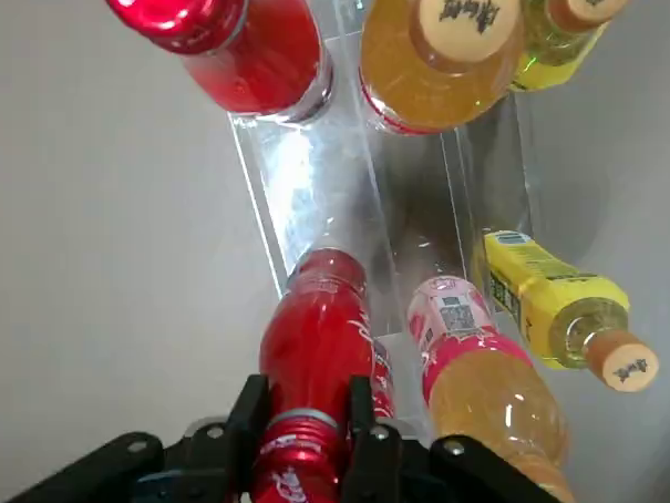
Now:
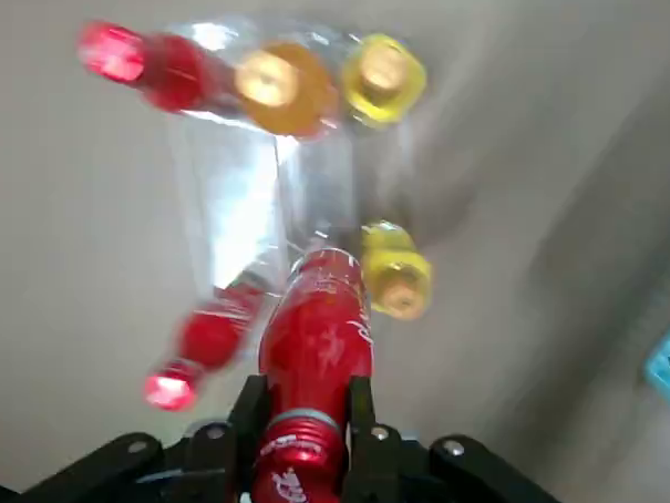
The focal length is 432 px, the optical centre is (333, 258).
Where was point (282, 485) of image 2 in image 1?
moved
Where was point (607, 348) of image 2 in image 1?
out of view
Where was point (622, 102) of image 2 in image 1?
out of view
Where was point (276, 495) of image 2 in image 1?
moved
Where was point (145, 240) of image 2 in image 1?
[193, 294]
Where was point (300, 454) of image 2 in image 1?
moved
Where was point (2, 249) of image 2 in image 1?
[21, 326]
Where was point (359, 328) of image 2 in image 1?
moved
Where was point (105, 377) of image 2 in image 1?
hidden
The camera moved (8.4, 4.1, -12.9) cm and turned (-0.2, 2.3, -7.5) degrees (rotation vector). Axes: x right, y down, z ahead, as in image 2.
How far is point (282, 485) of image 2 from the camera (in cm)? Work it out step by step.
Match in image 1: it moved, so can't triangulate
Depth: about 11.7 cm
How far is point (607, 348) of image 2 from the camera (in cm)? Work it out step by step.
Match in image 1: out of view, so can't triangulate
Depth: about 58.9 cm
